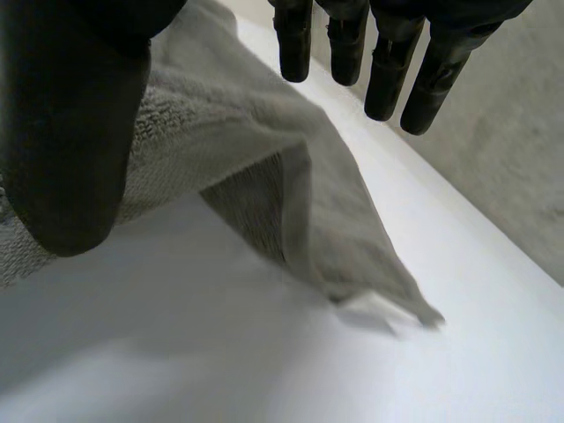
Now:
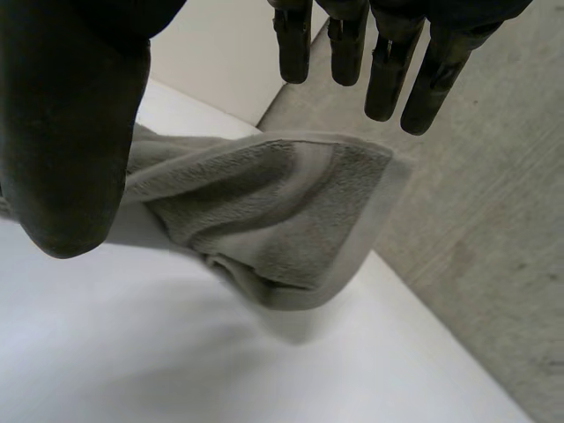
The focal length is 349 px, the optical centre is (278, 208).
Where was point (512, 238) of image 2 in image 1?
[530, 108]
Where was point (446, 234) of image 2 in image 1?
[468, 115]
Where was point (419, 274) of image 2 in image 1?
[443, 154]
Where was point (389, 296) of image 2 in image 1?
[410, 164]
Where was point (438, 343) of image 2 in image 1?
[452, 200]
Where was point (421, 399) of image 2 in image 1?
[425, 214]
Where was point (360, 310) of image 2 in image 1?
[380, 161]
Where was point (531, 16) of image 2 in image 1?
out of view
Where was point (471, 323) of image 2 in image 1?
[487, 190]
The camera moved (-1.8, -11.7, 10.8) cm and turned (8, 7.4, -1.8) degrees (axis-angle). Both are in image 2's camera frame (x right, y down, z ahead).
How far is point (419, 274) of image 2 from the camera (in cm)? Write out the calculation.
Same point in image 1: (443, 154)
Lens distortion: small
Without the rotation = (443, 154) rotated by (-8, -7.4, 1.8) degrees = (390, 209)
Parallax in y = 209 - 274 = -65 px
Pixels from centre = 209 - 208 = 1 px
Depth = (focal length × move down - pixels from centre × move ahead) / parallax = (349 × (-11.7) - 1 × 10.8) / (-65) = (-4083.3 - 10.8) / (-65) = -4094.1 / (-65) = 63.0 cm
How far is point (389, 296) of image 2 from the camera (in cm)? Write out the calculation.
Same point in image 1: (410, 164)
Lens distortion: small
Without the rotation = (410, 164) rotated by (-8, -7.4, 1.8) degrees = (360, 217)
Parallax in y = 217 - 296 = -79 px
Pixels from centre = 217 - 208 = 9 px
Depth = (focal length × move down - pixels from centre × move ahead) / parallax = (349 × (-11.7) - 9 × 10.8) / (-79) = (-4083.3 - 97.2) / (-79) = -4180.5 / (-79) = 52.9 cm
